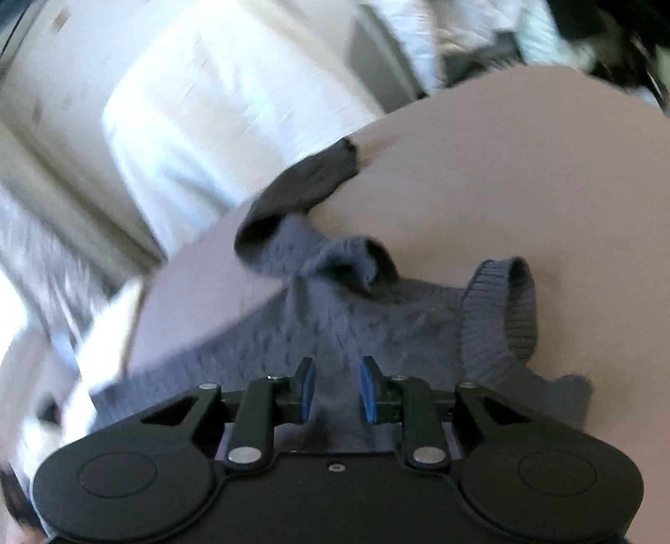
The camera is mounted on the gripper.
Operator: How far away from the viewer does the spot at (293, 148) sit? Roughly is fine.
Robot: 76 cm
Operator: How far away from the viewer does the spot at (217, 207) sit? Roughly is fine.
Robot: 89 cm
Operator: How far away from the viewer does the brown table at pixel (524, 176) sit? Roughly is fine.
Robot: 27 cm
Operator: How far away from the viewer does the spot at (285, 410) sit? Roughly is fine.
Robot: 9 cm
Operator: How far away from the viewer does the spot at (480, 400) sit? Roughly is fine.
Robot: 8 cm
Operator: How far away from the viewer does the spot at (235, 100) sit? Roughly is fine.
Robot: 67 cm
